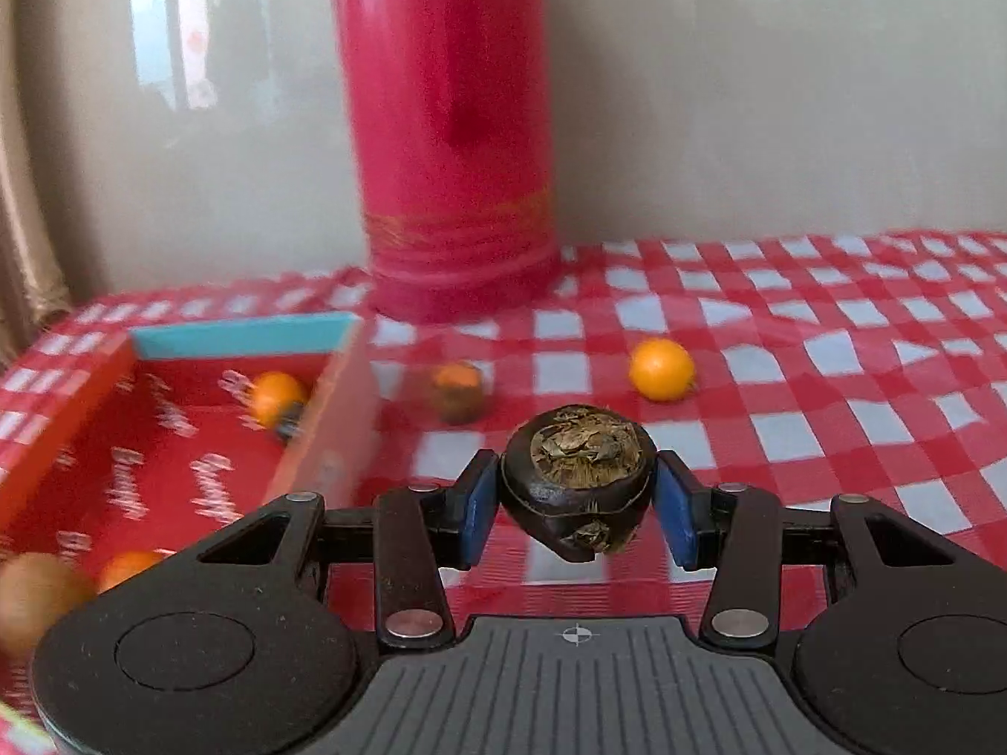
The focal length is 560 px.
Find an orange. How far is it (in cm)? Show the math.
Position in the image: (662, 371)
Opposite edges: (629, 369), (695, 369)
Apparent span = 695 − 629 = 66 px
Physical span ≈ 3.4 cm
Distance from the camera = focal length × physical span ÷ apparent span = 560 × 3.4 ÷ 66 = 28.8 cm
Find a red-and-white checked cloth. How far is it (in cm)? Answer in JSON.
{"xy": [918, 371], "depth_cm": 29.4}
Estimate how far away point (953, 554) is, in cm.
6.7
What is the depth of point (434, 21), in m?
0.28
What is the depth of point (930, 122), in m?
0.47
